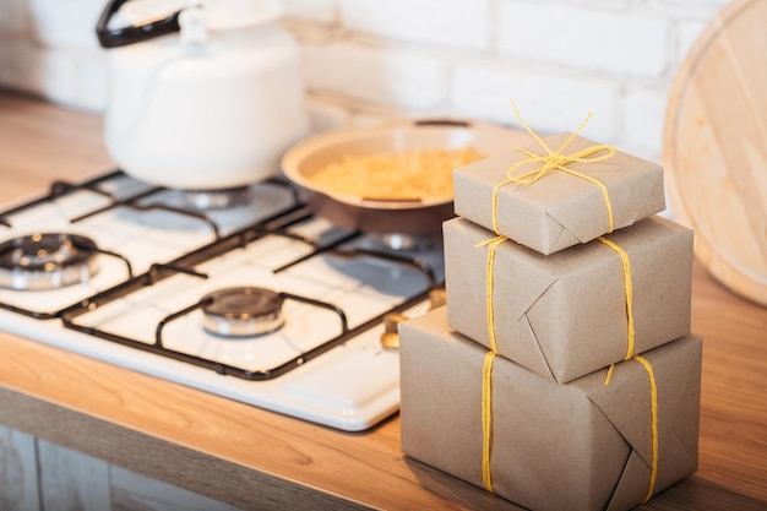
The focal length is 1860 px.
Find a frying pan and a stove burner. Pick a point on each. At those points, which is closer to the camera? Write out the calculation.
Frying pan: pixel (390, 143), depth ≈ 192.8 cm
Stove burner: pixel (241, 311), depth ≈ 164.7 cm
Comparison: 164.7 < 192.8
Closer to the camera: stove burner
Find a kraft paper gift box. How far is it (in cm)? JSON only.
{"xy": [571, 295], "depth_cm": 132.0}
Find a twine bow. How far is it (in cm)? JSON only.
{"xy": [555, 164], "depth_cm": 136.8}
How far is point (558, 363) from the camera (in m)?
1.33
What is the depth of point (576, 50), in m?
1.87
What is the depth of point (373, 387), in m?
1.54
